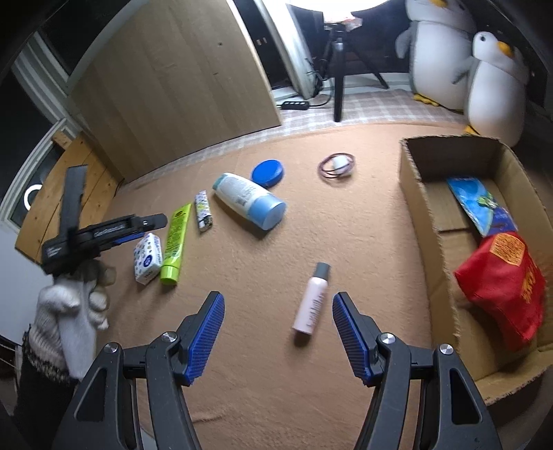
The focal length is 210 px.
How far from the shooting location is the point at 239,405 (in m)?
0.176

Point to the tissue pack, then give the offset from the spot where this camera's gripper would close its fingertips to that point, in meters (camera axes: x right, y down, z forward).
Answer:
(148,257), offset (-0.208, -0.009, 0.167)

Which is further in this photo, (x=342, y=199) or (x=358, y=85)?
(x=358, y=85)

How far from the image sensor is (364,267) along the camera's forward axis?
0.205 m

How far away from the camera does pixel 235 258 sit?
0.880 ft

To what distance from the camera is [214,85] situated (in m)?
0.324

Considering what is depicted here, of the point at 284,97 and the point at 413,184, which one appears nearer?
the point at 413,184

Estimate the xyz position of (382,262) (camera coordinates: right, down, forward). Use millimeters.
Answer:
(108, 23, 200)

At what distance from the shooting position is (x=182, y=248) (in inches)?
11.81

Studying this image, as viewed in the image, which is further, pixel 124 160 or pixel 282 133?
pixel 124 160

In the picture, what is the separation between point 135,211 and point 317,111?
48.4 centimetres

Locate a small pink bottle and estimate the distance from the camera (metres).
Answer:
[310,299], 0.192 metres

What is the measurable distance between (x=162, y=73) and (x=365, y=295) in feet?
1.740

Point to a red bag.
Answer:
(500, 283)

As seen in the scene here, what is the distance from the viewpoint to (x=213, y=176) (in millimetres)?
374

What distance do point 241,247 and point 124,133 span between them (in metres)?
0.509

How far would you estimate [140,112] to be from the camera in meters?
0.372

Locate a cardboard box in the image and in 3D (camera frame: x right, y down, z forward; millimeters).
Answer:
[429, 222], at (127, -15, 146)

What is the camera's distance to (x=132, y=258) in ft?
1.189

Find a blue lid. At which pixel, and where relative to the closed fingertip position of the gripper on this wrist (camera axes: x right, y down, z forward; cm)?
(268, 173), offset (-1.5, -13.4, 17.4)

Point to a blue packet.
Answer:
(480, 204)

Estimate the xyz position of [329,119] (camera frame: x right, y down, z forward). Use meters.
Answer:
(0.096, -0.223, 0.343)

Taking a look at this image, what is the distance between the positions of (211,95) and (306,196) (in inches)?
11.71
